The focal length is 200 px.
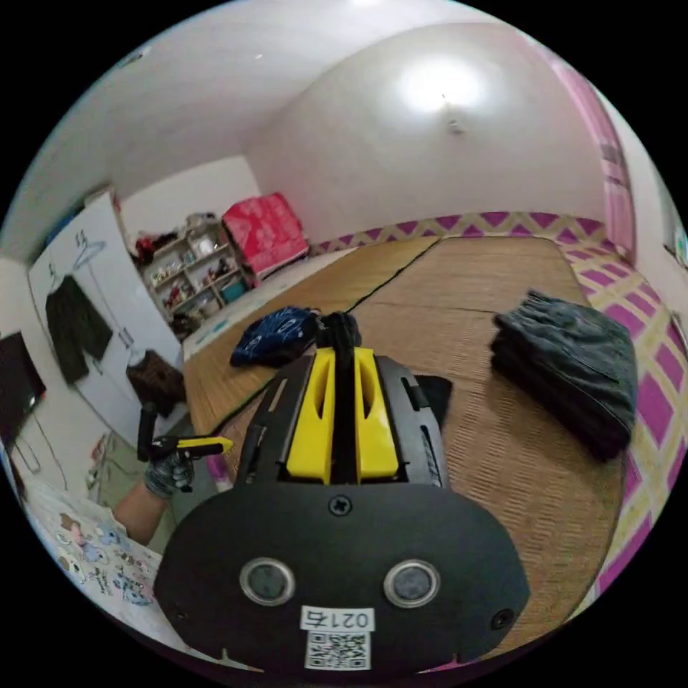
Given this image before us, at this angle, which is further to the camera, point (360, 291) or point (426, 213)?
point (426, 213)

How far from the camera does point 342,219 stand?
6.754 ft

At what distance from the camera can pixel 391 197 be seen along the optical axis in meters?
1.561

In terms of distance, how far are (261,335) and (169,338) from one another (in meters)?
1.821

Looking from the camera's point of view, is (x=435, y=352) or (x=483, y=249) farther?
(x=483, y=249)

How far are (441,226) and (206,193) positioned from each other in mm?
3111

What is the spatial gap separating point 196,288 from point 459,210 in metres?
2.985

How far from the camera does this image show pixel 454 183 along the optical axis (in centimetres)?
114.4

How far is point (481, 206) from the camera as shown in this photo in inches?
44.78

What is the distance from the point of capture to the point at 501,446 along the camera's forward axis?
249 millimetres

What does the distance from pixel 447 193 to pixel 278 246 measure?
2.085 meters

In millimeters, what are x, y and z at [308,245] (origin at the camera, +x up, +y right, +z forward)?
(1504, -521, 2627)

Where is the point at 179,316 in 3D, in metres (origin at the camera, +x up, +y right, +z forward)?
(0.388, -1.840, 1.785)

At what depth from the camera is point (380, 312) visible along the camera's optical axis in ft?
2.404

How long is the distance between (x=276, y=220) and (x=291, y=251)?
490 millimetres

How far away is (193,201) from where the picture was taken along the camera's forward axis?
6.165 ft

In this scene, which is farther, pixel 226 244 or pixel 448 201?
pixel 226 244

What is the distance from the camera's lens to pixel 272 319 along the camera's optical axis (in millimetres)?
805

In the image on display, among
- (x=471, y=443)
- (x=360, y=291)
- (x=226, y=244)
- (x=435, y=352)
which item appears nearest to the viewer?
(x=471, y=443)

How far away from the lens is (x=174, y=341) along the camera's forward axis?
1.731 meters

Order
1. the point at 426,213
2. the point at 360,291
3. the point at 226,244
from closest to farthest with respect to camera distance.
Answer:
the point at 360,291 → the point at 426,213 → the point at 226,244

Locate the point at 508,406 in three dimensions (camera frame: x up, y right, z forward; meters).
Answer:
(-0.102, 0.301, 0.293)

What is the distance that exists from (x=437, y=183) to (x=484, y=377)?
1753 mm
